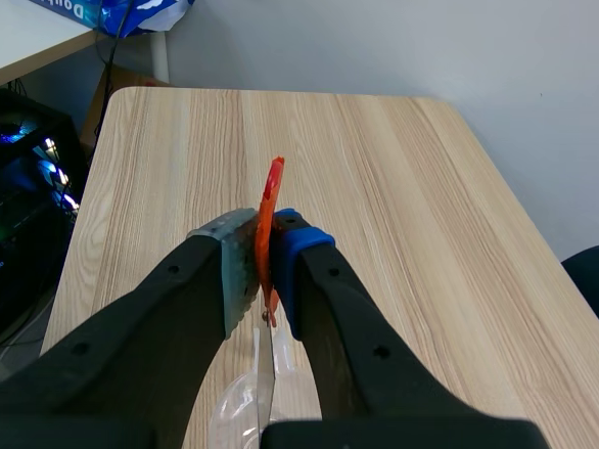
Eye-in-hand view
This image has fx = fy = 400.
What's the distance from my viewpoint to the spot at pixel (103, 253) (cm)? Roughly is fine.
Approximately 44 cm.

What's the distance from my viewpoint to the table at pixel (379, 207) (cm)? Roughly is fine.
Approximately 53 cm.

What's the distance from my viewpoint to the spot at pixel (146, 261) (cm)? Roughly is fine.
Approximately 44 cm.

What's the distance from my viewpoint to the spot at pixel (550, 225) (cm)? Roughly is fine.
Approximately 79 cm.

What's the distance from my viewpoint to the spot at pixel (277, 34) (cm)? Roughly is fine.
Approximately 78 cm.

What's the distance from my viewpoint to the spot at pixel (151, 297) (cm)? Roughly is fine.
Approximately 8 cm.

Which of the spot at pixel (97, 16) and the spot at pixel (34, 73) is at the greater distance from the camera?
The spot at pixel (34, 73).

